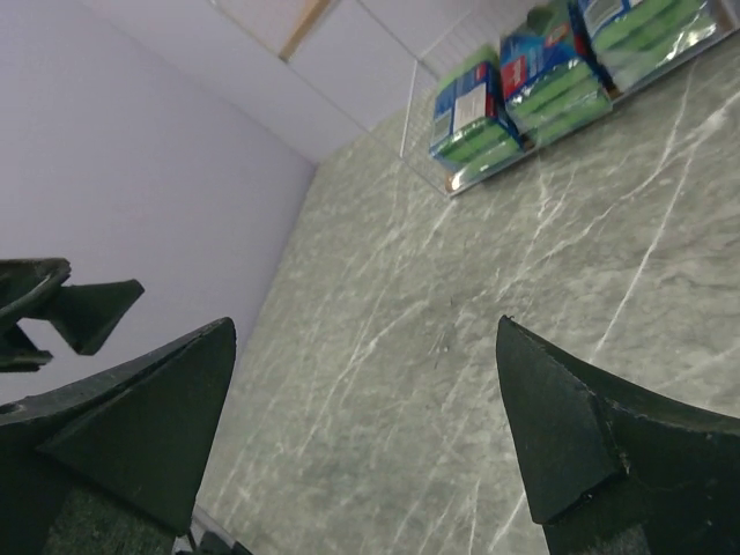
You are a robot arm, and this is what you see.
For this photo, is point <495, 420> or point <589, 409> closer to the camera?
Point <589, 409>.
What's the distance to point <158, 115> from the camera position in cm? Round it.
86 centimetres.
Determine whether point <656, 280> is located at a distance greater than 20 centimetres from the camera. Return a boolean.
True
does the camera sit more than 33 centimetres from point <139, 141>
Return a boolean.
True
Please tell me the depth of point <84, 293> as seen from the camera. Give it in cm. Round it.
38 centimetres.
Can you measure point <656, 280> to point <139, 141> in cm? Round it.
85 centimetres.
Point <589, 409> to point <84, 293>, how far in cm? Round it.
41 centimetres.
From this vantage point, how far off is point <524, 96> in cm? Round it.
40 centimetres.
